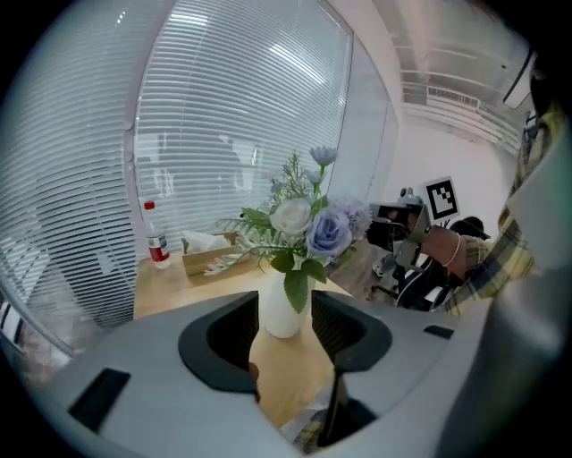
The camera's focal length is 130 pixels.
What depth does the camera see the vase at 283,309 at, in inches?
9 inches
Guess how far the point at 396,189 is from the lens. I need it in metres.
2.03 metres
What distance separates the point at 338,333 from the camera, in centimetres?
6 centimetres
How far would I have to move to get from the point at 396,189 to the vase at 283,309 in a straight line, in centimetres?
287 centimetres
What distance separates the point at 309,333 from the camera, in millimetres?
285 millimetres
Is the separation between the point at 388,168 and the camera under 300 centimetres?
Yes
